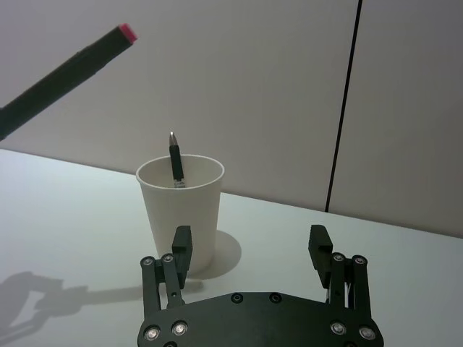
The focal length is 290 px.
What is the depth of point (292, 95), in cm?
39.4
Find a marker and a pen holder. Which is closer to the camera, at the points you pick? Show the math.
Marker: at (79, 68), depth ≈ 18.2 cm
Pen holder: at (172, 207), depth ≈ 26.1 cm
Compare the depths: 18.2 < 26.1
Answer: marker
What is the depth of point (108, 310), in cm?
26.7
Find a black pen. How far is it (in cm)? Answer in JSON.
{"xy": [174, 150], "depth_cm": 31.9}
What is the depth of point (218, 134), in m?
0.457
